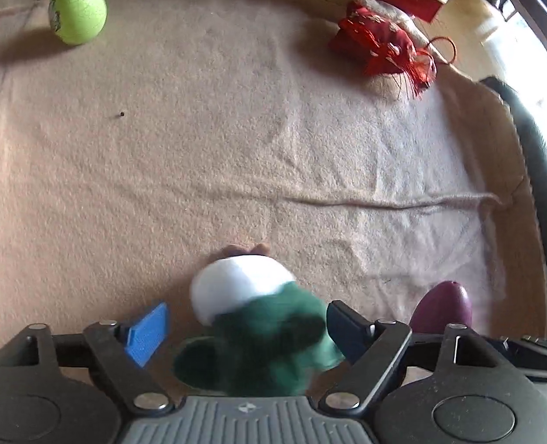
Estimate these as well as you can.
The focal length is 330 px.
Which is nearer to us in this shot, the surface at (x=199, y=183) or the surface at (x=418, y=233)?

surface at (x=199, y=183)

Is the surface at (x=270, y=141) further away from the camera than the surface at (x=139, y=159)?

yes

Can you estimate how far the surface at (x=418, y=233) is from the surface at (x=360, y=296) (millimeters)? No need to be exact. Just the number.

79

